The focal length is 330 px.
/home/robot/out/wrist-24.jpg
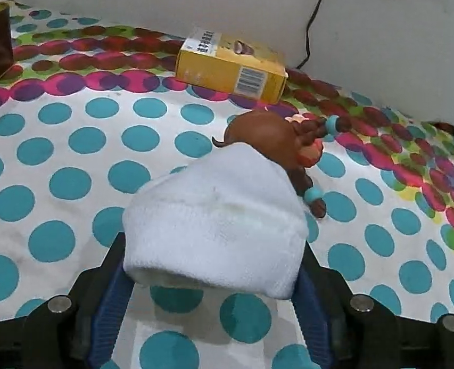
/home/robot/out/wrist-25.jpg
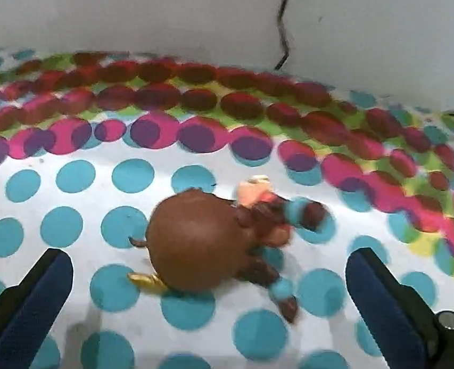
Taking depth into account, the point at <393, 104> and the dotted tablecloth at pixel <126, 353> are 256 mm apart.
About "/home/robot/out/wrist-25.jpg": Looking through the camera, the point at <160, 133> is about 199 mm away.
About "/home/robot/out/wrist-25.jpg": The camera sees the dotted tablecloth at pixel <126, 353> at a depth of 121 mm.
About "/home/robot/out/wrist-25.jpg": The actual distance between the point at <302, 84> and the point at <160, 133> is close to 119 mm.
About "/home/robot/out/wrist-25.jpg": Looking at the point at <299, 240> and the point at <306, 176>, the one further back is the point at <306, 176>.
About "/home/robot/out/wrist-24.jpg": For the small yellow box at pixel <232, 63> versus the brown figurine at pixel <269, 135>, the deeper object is the small yellow box.
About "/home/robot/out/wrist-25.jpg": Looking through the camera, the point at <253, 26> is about 227 mm away.
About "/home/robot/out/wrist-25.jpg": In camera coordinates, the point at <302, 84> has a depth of 243 mm.
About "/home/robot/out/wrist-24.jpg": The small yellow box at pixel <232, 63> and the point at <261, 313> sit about 179 mm from each other.
